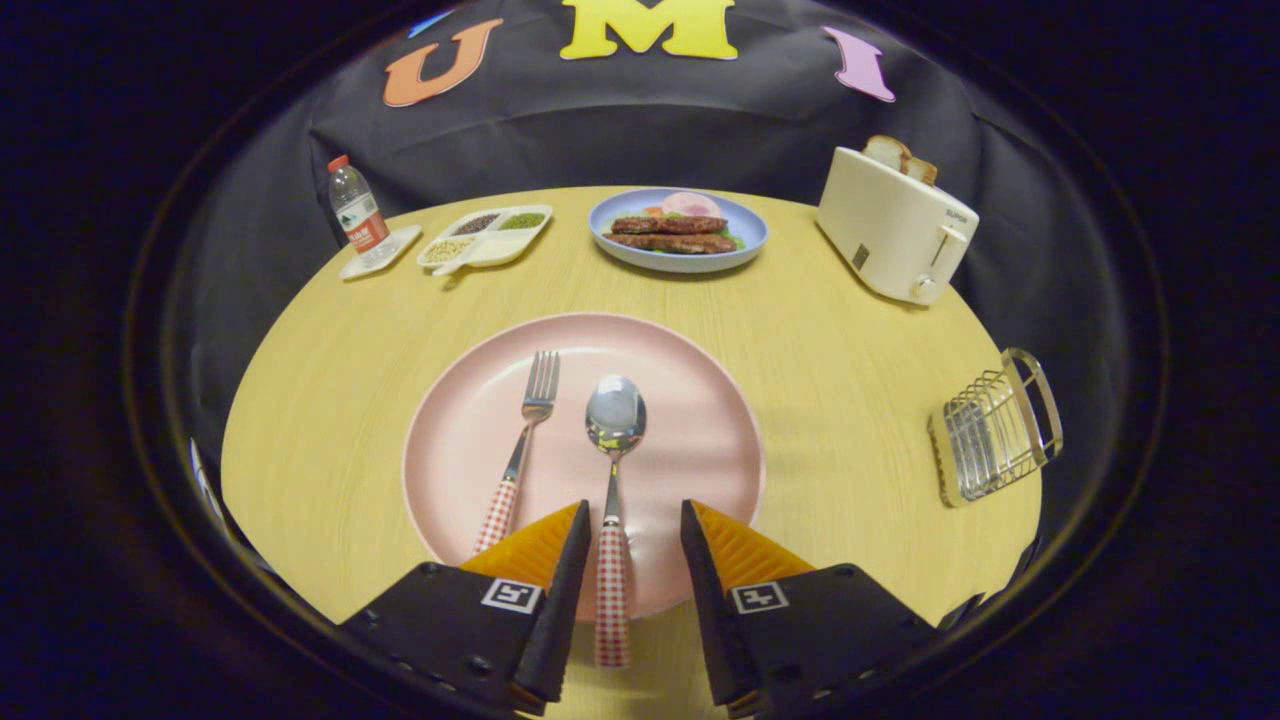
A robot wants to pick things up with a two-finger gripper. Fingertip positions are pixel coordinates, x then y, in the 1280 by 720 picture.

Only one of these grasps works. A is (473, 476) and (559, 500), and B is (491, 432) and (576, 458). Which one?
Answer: A

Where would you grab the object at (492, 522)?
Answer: [[488, 481], [540, 492]]

